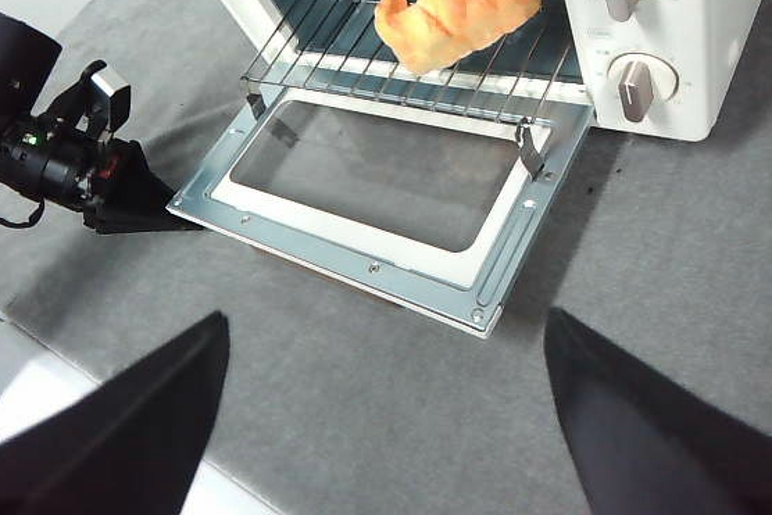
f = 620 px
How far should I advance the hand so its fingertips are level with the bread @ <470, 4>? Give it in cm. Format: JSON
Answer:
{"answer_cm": 29.1}
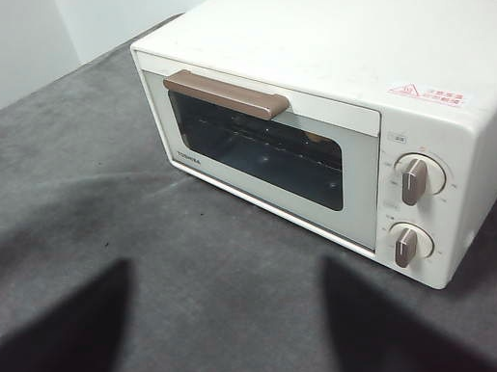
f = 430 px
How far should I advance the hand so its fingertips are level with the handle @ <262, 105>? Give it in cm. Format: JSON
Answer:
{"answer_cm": 25.4}
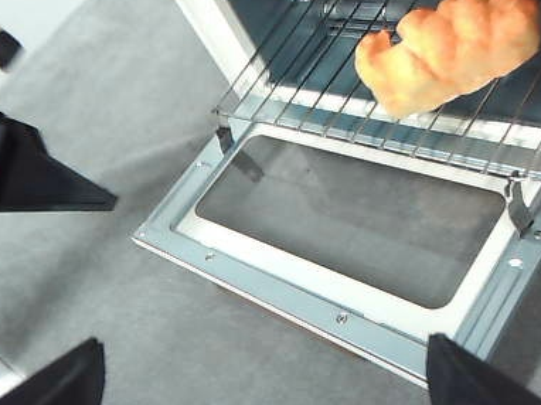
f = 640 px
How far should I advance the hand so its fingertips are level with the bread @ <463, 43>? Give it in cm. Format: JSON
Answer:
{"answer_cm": 27.0}
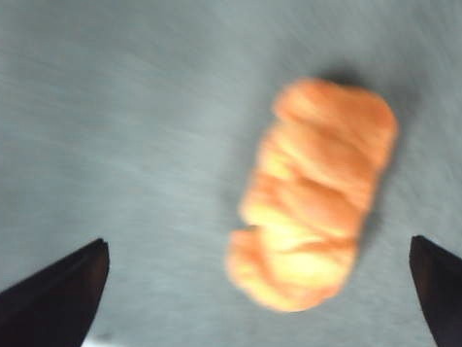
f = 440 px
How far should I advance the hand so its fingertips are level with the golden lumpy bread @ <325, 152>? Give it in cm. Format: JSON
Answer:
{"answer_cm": 8.1}
